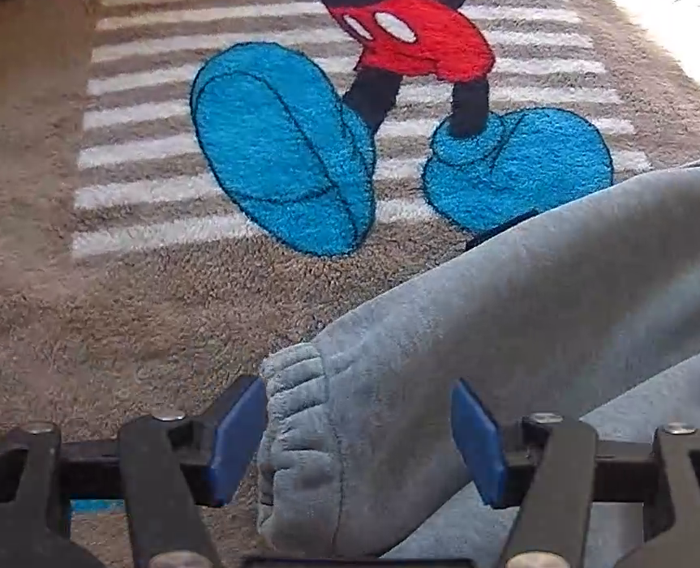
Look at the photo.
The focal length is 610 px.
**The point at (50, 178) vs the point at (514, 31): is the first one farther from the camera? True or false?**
false

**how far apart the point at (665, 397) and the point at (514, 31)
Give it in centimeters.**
25.7

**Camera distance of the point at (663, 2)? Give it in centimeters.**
39.2

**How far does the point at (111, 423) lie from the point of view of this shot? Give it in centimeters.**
21.7

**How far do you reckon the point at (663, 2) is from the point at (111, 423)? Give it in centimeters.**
46.9

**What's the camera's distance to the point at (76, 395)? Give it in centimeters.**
21.8

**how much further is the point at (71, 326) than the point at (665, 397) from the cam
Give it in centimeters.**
5.6

